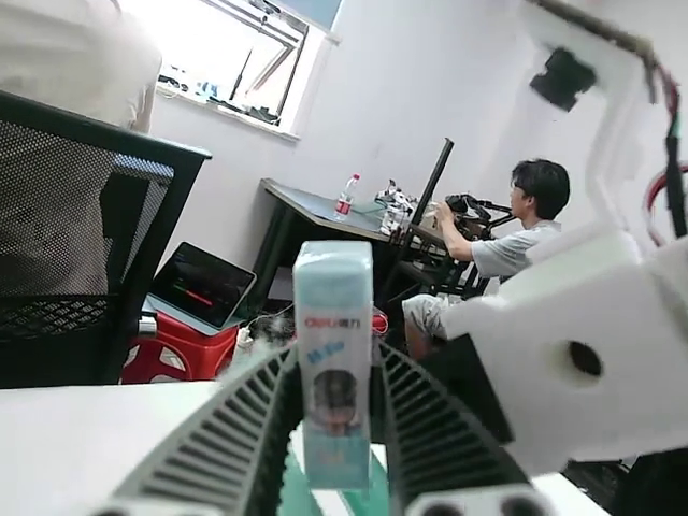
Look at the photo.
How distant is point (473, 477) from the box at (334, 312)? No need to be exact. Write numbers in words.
Forty-five millimetres

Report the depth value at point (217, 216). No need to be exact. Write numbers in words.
Two thousand one hundred thirty-nine millimetres

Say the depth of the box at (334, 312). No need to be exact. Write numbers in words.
One hundred twelve millimetres

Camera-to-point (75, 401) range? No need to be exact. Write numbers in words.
Four hundred twenty-three millimetres

